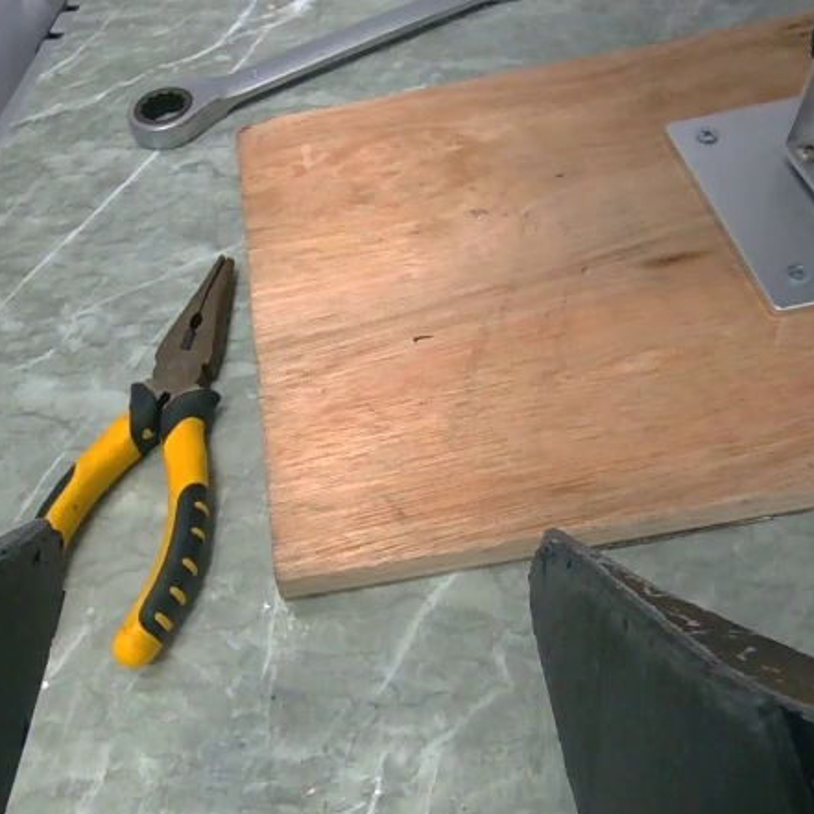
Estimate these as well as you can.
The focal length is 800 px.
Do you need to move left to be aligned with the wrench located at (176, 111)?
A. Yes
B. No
A
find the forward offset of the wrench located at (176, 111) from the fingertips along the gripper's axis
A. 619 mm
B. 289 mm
B
